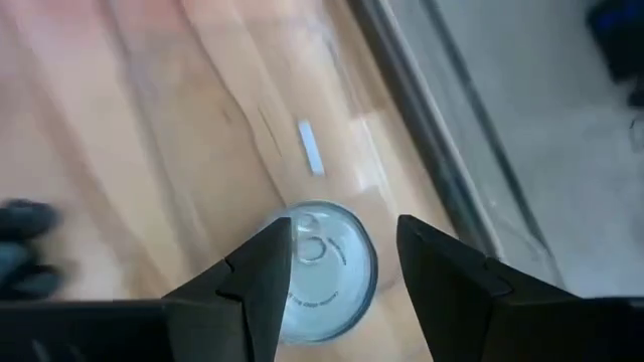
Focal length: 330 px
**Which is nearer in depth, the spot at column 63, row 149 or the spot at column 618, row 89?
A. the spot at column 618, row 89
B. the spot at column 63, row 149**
B. the spot at column 63, row 149

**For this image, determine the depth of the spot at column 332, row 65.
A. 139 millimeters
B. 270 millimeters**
B. 270 millimeters

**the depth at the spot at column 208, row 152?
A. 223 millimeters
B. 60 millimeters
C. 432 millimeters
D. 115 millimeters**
A. 223 millimeters

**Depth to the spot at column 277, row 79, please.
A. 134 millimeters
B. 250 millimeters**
B. 250 millimeters

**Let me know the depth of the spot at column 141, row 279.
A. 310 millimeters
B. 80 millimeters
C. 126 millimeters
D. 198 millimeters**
D. 198 millimeters

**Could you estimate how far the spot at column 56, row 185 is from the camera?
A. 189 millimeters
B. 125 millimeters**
A. 189 millimeters

